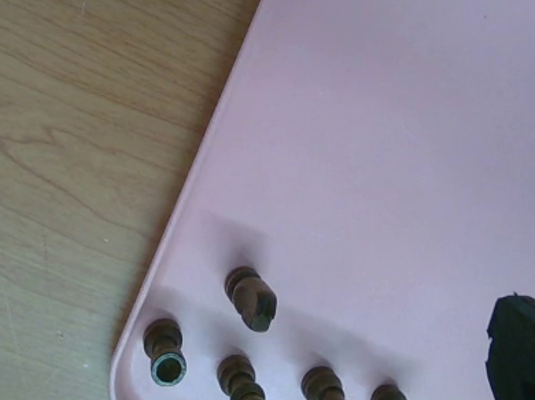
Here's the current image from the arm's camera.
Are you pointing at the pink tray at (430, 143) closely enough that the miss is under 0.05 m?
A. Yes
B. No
B
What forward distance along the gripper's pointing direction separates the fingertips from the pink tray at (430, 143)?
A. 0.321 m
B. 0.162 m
B
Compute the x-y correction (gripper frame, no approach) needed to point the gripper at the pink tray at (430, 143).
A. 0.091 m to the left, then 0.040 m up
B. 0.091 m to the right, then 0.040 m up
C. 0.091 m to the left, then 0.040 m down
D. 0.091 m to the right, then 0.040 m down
D
